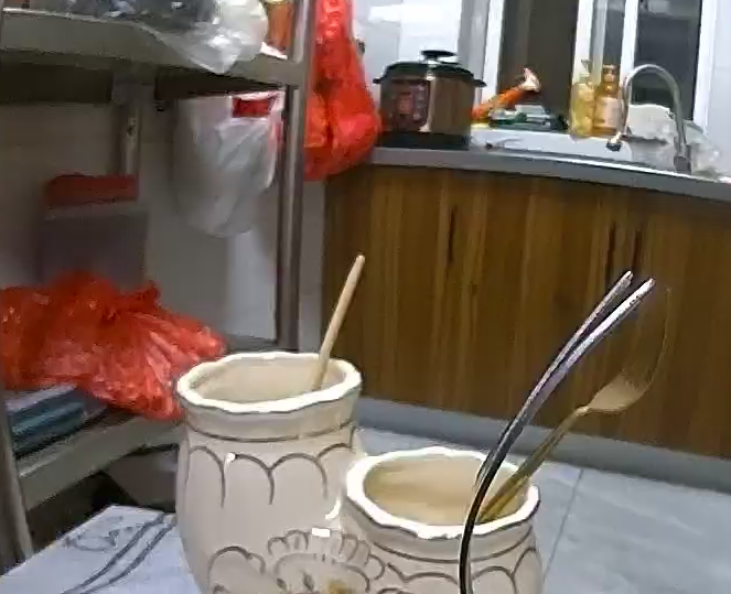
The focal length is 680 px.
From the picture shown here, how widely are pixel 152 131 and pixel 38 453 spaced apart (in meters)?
0.722

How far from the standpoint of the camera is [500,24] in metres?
2.265

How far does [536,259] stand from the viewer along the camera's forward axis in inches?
64.71

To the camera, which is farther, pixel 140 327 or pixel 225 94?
pixel 225 94

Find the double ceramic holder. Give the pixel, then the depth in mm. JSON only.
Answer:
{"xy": [356, 552], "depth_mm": 256}

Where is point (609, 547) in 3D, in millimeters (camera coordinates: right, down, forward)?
(508, 515, 1283)

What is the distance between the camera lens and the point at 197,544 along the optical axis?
0.276 metres

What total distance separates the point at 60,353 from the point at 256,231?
90.6cm

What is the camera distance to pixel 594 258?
1583mm

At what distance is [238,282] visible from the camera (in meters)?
1.528

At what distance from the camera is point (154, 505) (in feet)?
3.056

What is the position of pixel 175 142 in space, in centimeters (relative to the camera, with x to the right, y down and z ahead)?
(-34.9, -29.4, 119.9)

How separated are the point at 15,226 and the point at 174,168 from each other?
0.354 m

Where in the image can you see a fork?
(537, 400)

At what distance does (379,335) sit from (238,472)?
159.4 centimetres

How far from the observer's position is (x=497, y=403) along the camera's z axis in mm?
1744

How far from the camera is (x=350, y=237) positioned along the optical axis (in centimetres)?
185.2

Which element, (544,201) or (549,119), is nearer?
(544,201)
